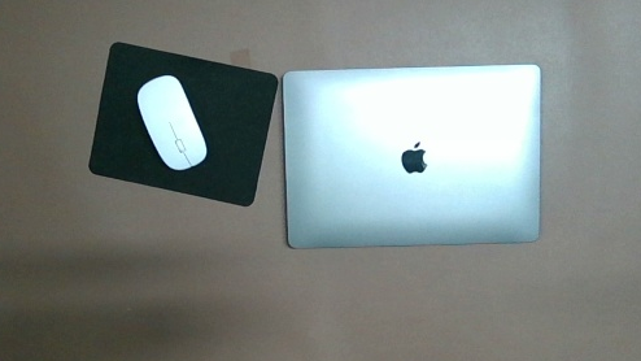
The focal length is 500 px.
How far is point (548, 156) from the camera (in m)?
0.599
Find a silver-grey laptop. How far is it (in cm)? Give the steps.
Pixel: (404, 155)
Endpoints: (286, 159), (539, 153)
Apparent size = sqrt((539 - 286)**2 + (159 - 153)**2) = 253 px
Actual size ~ 30.1 cm
Distance from the camera = focal length * actual size / apparent size = 500 * 30.1 / 253 = 59.5 cm
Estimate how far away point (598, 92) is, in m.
0.592
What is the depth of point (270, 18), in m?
0.594
